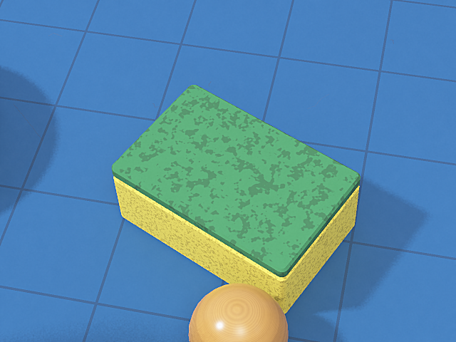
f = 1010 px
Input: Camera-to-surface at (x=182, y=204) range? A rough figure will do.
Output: 17 in
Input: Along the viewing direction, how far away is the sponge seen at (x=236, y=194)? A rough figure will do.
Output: 17 in
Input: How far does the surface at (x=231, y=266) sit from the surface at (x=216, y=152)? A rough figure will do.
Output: 2 in
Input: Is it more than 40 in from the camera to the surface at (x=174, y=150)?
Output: No
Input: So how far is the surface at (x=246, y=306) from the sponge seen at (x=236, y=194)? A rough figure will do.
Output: 2 in
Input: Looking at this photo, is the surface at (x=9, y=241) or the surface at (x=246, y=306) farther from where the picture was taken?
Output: The surface at (x=9, y=241)
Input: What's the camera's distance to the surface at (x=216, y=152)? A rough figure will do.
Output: 17 in
